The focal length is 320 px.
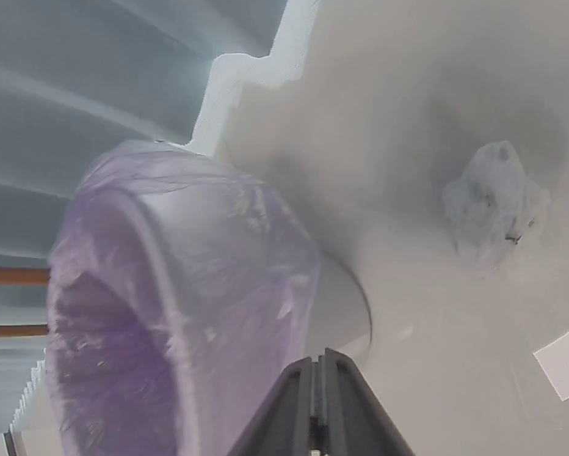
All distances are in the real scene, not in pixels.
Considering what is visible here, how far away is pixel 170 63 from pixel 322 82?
23.9 cm

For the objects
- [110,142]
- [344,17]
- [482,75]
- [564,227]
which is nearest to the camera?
[564,227]

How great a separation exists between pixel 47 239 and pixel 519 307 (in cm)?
67.0

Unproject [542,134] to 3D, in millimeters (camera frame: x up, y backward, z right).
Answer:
(84, -230, 239)

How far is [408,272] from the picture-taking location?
305 mm

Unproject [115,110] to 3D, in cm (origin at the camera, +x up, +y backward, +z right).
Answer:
(15.9, -40.8, -24.3)

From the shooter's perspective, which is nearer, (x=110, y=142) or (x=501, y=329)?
(x=501, y=329)

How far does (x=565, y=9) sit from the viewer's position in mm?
204

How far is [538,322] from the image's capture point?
0.727 ft

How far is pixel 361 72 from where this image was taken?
1.196 feet

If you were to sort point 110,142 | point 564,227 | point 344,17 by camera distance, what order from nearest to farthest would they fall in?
1. point 564,227
2. point 344,17
3. point 110,142

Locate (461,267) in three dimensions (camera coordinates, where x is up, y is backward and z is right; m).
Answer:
(-0.039, -0.271, 0.166)

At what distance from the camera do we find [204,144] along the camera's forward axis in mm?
539

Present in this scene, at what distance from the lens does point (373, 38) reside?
358 mm

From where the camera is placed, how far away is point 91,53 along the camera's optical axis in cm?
35.4

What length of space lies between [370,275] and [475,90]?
227 millimetres

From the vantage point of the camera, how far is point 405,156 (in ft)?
1.048

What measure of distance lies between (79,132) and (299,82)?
36.9 cm

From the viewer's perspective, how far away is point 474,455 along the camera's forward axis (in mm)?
226

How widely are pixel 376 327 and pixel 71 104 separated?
48.8 cm

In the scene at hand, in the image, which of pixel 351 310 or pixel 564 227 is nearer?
pixel 564 227

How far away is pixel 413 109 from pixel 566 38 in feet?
0.604
